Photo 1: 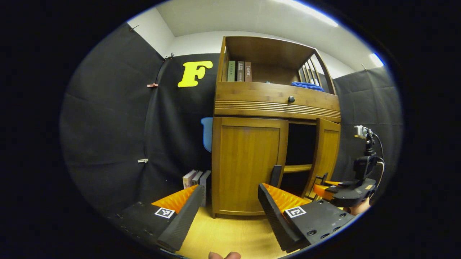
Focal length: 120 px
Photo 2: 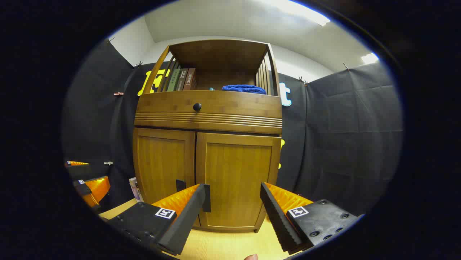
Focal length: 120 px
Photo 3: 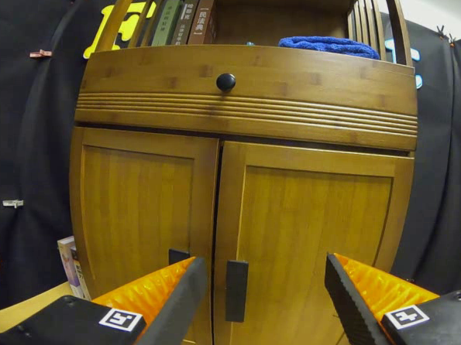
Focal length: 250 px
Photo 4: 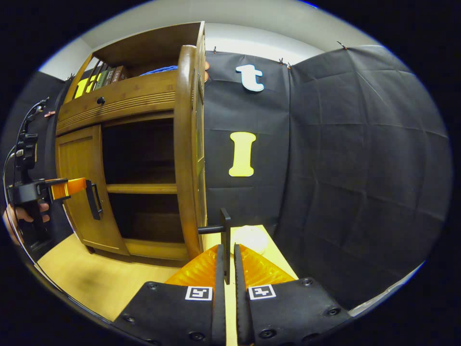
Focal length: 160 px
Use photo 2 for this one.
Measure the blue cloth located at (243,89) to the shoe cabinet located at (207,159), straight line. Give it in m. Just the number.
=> 0.337
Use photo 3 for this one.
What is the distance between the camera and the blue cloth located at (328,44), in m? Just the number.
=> 0.365
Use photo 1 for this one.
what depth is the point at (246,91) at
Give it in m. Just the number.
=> 0.410
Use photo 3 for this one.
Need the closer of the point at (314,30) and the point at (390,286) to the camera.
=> point at (390,286)
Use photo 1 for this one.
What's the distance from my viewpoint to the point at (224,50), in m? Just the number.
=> 0.475
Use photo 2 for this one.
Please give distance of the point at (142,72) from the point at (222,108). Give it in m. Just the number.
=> 0.951
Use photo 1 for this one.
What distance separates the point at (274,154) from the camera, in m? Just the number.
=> 0.404
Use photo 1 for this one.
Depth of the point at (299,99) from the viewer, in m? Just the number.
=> 0.381
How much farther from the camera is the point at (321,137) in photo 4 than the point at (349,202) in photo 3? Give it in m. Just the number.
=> 0.435
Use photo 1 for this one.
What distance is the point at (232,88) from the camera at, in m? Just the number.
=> 0.417
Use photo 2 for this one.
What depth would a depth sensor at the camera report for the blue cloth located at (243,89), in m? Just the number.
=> 0.443
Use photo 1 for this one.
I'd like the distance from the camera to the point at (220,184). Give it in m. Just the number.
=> 0.426
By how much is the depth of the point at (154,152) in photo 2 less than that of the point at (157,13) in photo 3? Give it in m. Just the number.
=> 0.140
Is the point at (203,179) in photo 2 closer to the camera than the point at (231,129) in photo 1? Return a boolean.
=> true
